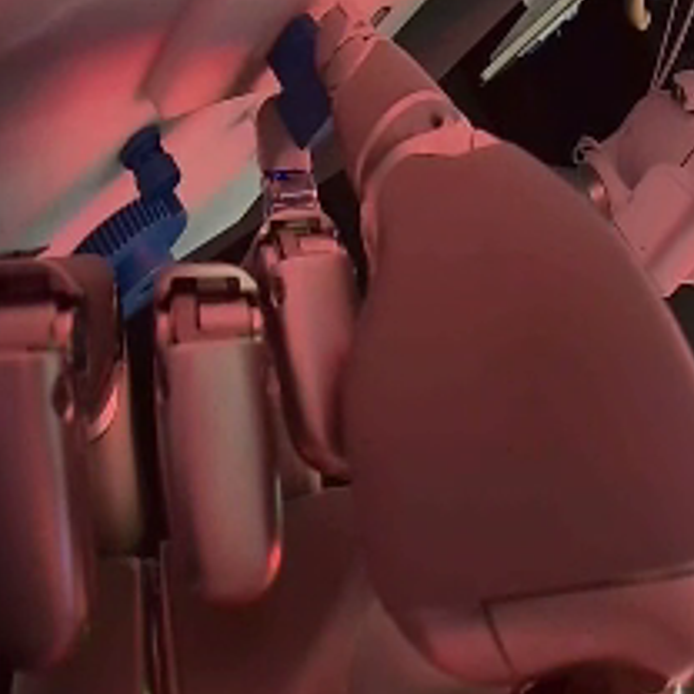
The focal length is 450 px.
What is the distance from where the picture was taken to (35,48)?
63 mm

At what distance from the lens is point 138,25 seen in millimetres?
79

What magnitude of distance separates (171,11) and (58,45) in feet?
0.09

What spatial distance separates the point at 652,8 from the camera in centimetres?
127.1

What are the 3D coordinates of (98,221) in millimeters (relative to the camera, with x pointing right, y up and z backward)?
(-89, 32, -144)

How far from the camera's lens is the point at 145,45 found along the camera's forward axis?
87mm

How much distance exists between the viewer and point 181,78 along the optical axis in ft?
0.32

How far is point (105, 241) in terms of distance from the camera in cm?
14.8

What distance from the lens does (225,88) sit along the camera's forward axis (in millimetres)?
118

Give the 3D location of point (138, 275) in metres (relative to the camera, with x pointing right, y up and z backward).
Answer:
(-0.081, 0.019, -0.164)

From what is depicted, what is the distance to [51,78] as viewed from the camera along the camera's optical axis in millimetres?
72

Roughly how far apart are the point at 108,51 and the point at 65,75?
1.0 cm

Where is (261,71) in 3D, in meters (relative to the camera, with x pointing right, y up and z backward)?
(-0.028, 0.068, -0.127)

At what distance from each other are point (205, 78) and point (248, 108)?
63 mm

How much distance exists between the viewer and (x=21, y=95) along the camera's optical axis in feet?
0.23
